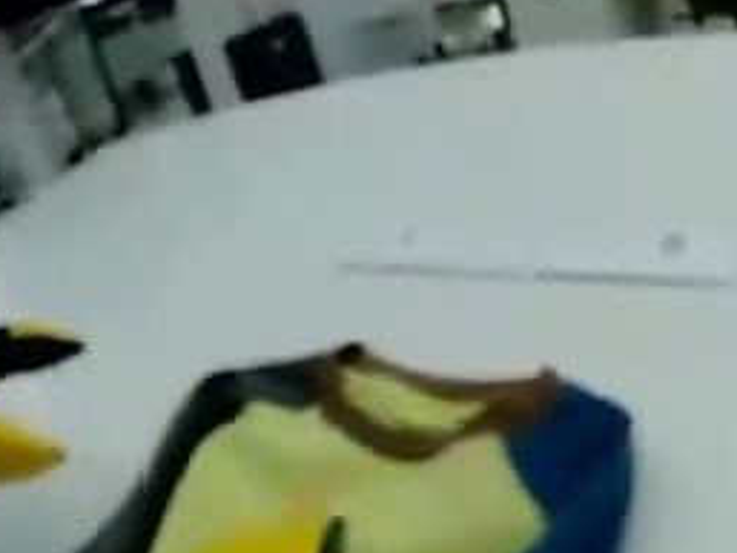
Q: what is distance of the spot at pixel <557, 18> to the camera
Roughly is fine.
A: 204 centimetres
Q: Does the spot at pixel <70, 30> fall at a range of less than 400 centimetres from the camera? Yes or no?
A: no
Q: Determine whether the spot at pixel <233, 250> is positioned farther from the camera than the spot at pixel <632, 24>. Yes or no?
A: no
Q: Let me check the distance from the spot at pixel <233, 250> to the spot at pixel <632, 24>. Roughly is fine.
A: 215 centimetres
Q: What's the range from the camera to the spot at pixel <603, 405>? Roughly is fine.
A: 24 centimetres
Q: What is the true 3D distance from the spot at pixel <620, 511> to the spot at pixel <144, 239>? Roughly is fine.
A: 68 centimetres
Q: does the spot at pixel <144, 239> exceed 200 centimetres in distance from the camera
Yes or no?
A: no
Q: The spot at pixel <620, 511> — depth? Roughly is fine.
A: 18 centimetres
